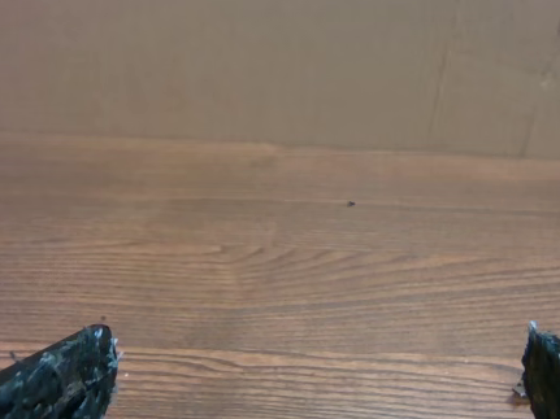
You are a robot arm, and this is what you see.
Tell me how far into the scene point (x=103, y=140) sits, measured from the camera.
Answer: approx. 63.4 cm
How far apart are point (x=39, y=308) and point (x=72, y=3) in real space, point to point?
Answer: approx. 40.8 cm
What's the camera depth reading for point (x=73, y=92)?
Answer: approx. 62.4 cm
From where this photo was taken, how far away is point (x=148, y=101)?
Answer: approx. 61.9 cm
